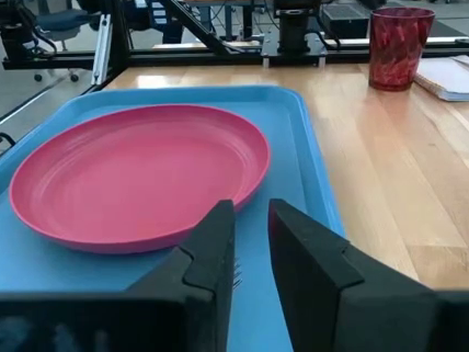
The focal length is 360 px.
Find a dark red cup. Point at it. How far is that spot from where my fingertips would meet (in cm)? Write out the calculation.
Where the fingertips would meet: pixel (259, 216), depth ~ 10.9 cm
Dark red cup: pixel (401, 24), depth ~ 50.5 cm
Ahead = object depth - fingertip depth = 50.5 - 10.9 = 39.6 cm
Right of the fingertips ~ 24.2 cm
Down from the fingertips ~ -20.6 cm
Distance = sqrt(ahead**2 + right**2 + down**2) = sqrt(39.6**2 + 24.2**2 + (-20.6)**2) = 50.8 cm
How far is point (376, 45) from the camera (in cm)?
54.5
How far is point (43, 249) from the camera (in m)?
0.300
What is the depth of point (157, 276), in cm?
6.1
